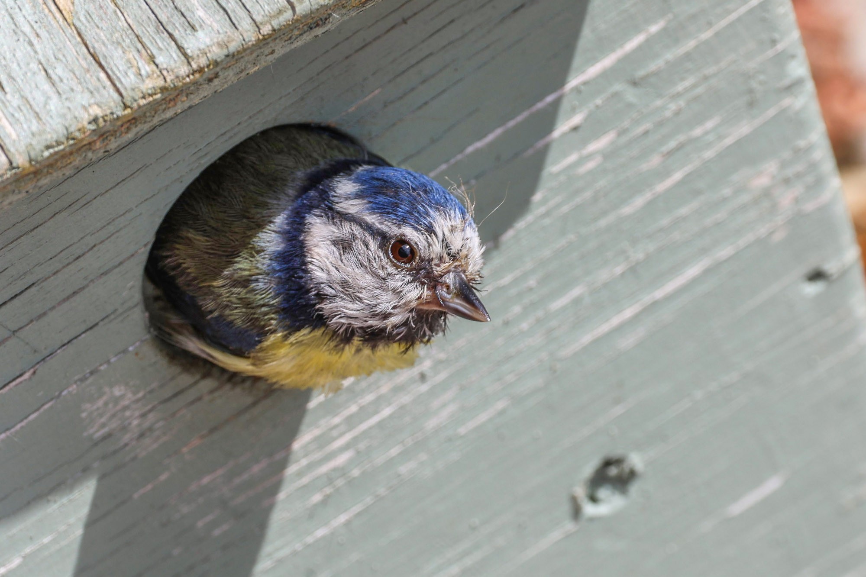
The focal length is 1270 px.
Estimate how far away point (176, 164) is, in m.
0.153
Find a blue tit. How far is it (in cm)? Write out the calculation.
Position in the image: (311, 260)
Opposite edges: (147, 268), (479, 255)
Apparent size = √((479 − 147)² + (268 − 255)²) = 332 px
Real size ≈ 4.4 cm
Depth = focal length × real size / apparent size = 1270 × 4.4 / 332 = 16.8 cm
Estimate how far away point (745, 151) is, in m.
0.185
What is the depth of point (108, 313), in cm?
16.0
